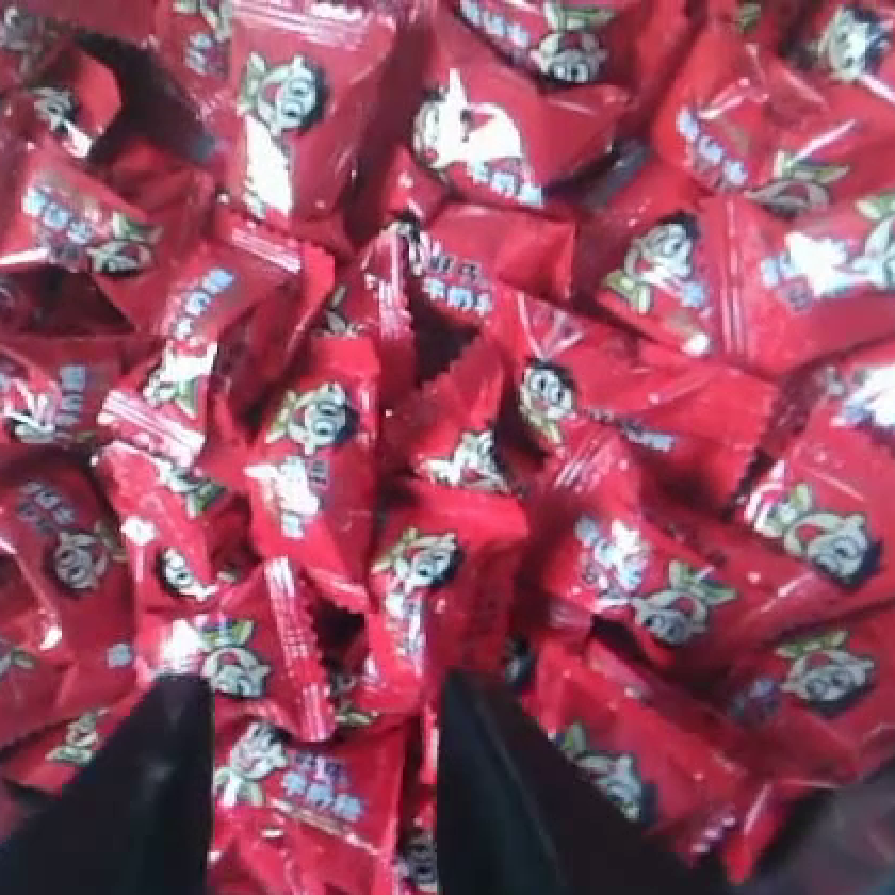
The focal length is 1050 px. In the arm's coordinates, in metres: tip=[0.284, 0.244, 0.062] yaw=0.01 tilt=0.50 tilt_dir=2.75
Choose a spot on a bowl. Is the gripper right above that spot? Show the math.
Bowl: pixel (885, 864)
Where the gripper would land: (458, 632)
Error right in the image ≈ 0.060 m
Error up in the image ≈ -0.022 m
Image right, in the arm's axes = (cos(yaw), sin(yaw)) = (cos(0.01), sin(0.01)) = (1.000, 0.010)
Image up, in the arm's axes = (-sin(yaw), cos(yaw)) = (-0.010, 1.000)
Move = error right × image right + error up × image up = 0.060 × (1.000, 0.010) + (-0.022) × (-0.010, 1.000) = (0.060, -0.021) m
Target = tip + move = (0.284, 0.244) + (0.060, -0.021) = (0.344, 0.223) m
Distance to move = √(0.060² + (-0.021)²) = 0.064 m
Lined up (within 0.02 m)? 0.064 ≥ 0.02, so no
